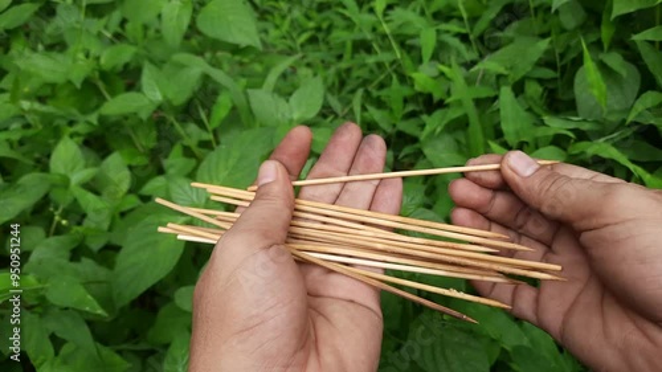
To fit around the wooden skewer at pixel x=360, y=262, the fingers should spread 3 mm.
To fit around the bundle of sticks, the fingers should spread 64 mm.
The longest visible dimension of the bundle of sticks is 230 mm.
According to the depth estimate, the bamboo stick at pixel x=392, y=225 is 466 mm from the camera.
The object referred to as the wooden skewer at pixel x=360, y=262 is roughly 198 mm long.
